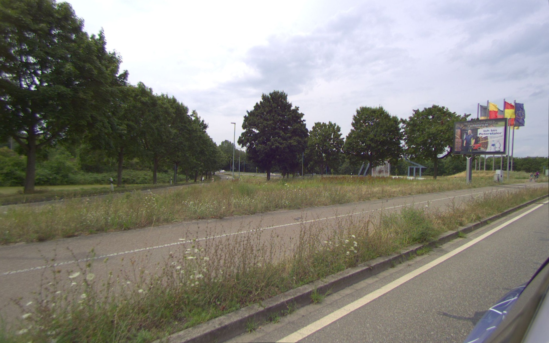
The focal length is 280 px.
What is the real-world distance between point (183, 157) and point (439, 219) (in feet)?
180

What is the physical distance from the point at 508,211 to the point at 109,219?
1247 centimetres

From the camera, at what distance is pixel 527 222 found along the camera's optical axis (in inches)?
329

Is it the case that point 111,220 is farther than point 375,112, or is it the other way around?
point 375,112

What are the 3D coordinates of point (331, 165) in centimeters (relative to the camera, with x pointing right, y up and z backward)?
(1402, 50, -6598)

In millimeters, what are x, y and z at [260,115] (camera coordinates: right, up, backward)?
(-1657, 8141, -45704)

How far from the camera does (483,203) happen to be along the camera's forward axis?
9.43 m

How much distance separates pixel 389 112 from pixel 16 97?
52140 mm

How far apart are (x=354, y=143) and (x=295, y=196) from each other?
4464cm

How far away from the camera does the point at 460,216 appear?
313 inches

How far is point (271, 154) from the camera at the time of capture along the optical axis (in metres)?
49.0

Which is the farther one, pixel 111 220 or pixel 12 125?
pixel 12 125

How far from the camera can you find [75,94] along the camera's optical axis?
54.0ft

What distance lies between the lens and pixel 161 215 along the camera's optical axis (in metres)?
6.53

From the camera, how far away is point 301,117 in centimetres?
4909

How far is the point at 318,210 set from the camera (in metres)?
8.73

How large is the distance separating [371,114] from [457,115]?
1356 centimetres

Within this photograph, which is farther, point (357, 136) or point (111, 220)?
point (357, 136)

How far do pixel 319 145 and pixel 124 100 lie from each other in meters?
40.8

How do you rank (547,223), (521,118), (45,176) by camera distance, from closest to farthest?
1. (547,223)
2. (45,176)
3. (521,118)

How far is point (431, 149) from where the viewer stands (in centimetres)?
4910

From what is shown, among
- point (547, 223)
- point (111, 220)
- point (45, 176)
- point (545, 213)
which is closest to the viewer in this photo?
point (111, 220)

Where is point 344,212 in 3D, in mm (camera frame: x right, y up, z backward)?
(2229, -1287, -8528)
